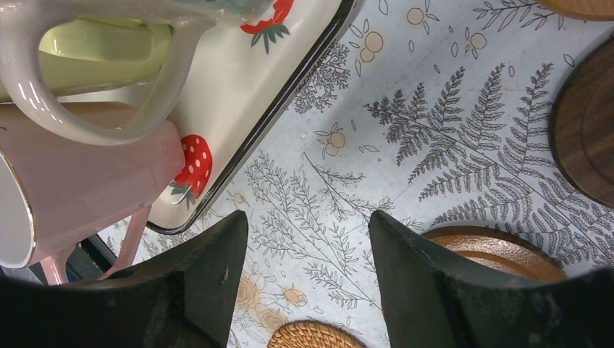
**Question:** What's the left-right separation from the fingertips to the pink cup at column 75, row 185?
**Answer:** Left: 121 mm

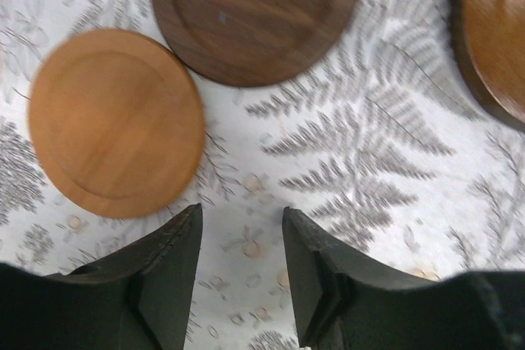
**Question:** What's the left-right separation from the fingertips to the brown wooden coaster at column 115, row 112?
**Answer:** Left: 60 mm

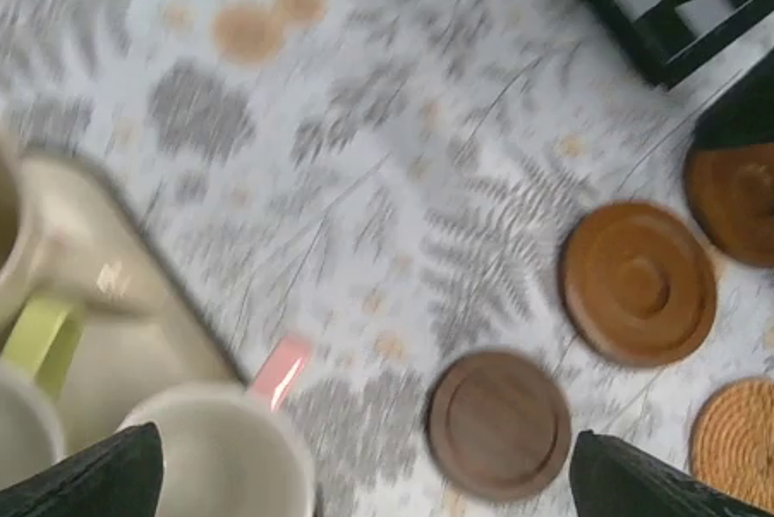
**Question:** What's the left-right separation from the fingertips to the dark coaster at column 501, row 409?
**Answer:** Right: 75 mm

